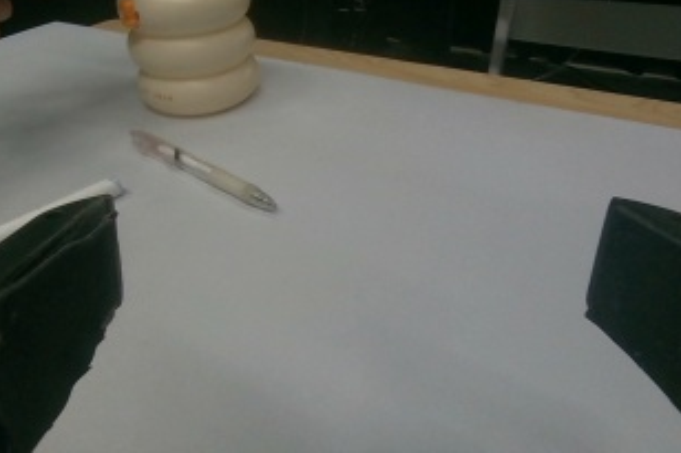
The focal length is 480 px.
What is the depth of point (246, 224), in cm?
27.6
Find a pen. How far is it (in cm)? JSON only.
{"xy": [151, 144], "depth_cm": 34.1}
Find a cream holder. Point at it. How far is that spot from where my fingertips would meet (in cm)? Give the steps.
Where the fingertips would meet: at (342, 215), depth ≈ 11.2 cm
Cream holder: at (182, 9), depth ≈ 33.7 cm
Ahead = object depth − fingertip depth = 33.7 − 11.2 = 22.5 cm
Right of the fingertips ≈ -9.5 cm
Down from the fingertips ≈ -13.2 cm
Distance = √(ahead² + right² + down²) = √(22.5² + (-9.5)² + (-13.2)²) = 27.8 cm
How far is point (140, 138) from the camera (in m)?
0.349
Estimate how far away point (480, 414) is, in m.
0.177
